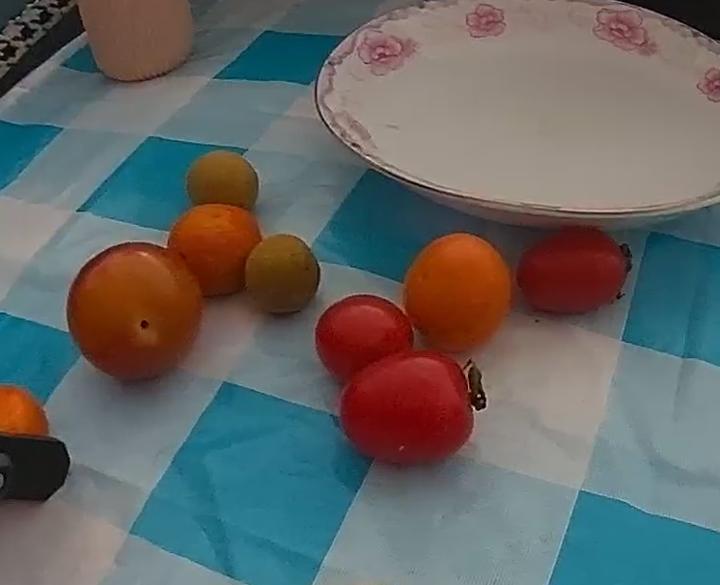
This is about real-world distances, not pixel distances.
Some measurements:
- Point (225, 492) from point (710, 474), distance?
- 13.8 cm
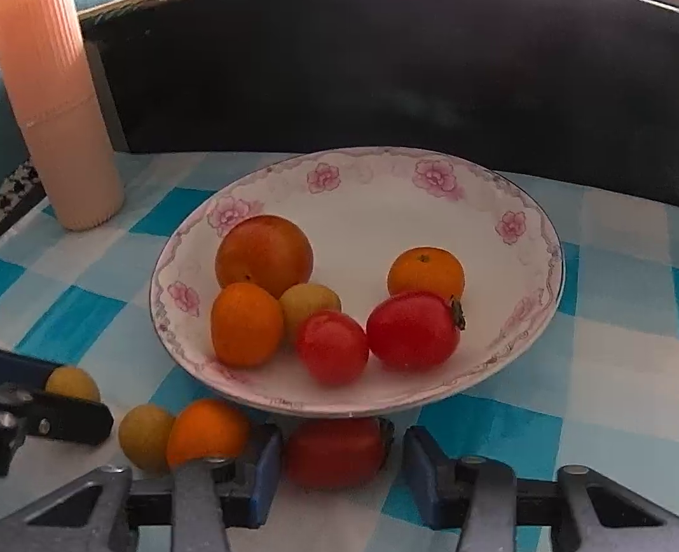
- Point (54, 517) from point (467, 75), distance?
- 27.9 cm
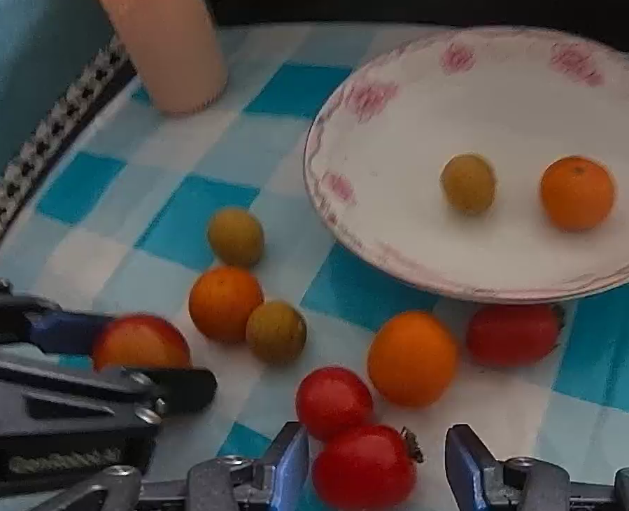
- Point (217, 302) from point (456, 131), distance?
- 14.7 cm
